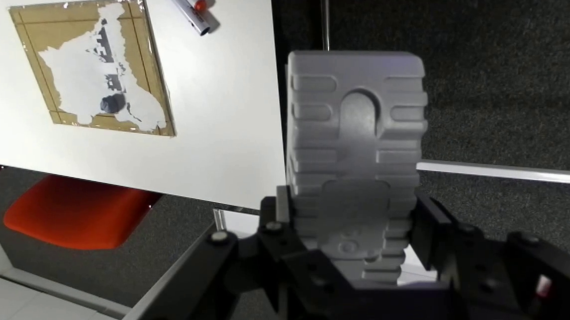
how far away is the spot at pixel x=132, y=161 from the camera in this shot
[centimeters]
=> Close to 63.5 cm.
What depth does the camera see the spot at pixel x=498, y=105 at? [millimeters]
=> Maybe 1045 mm.
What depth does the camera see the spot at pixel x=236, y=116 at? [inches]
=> Estimated at 19.9 in.
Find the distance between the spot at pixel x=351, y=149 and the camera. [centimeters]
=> Approximately 14.4 cm.
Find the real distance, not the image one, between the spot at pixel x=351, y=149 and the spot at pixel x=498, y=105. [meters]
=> ~1.106 m
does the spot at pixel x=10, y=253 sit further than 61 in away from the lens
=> Yes
